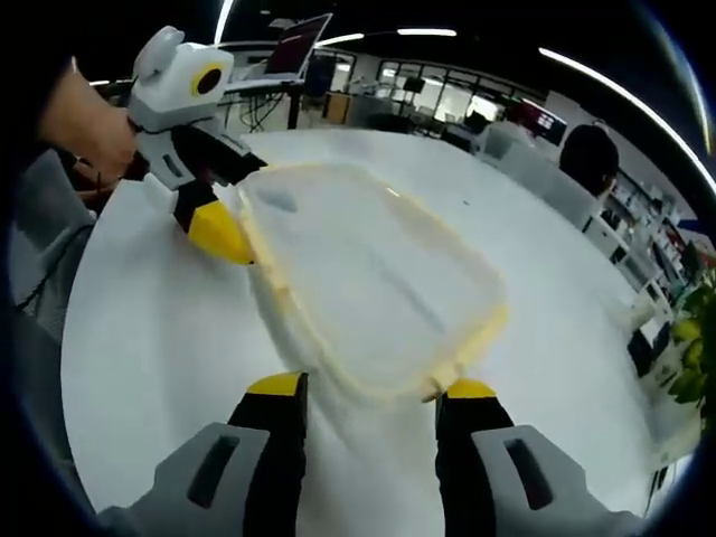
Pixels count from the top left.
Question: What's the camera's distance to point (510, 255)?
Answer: Looking through the camera, point (510, 255) is about 28.8 cm away.

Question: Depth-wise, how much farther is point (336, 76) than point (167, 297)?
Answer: Point (336, 76) is farther from the camera than point (167, 297) by 395.2 cm.

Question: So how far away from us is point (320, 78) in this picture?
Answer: The distance between the lens and point (320, 78) is 393.4 cm.

